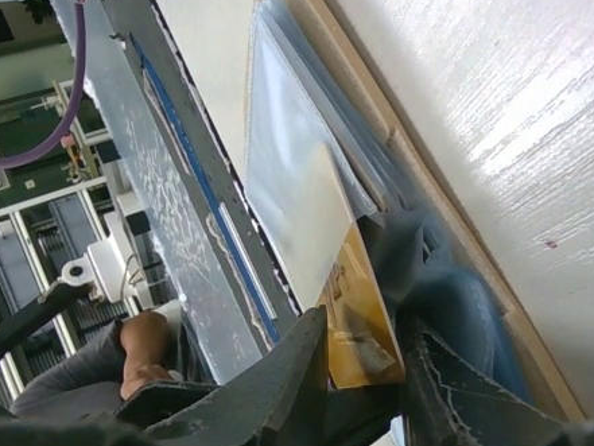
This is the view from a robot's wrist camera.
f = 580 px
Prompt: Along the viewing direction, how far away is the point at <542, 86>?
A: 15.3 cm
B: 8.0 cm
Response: B

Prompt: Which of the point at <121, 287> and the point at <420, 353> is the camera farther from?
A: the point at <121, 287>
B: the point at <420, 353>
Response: A

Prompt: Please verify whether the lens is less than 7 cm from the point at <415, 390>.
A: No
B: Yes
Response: A

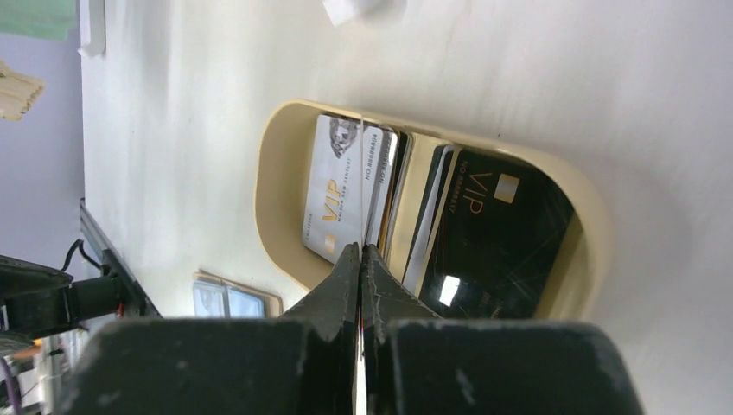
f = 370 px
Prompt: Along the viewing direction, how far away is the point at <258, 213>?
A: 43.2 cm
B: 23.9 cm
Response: B

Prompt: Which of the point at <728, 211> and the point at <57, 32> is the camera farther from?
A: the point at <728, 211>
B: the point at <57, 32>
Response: B

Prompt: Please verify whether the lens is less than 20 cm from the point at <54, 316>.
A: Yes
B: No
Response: B

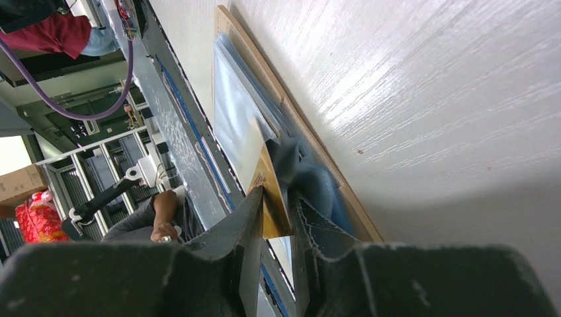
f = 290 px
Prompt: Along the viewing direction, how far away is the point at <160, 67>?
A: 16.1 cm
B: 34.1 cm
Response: B

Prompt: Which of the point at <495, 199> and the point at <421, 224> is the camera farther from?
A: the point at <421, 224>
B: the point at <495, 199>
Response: A

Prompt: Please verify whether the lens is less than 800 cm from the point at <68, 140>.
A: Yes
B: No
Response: A

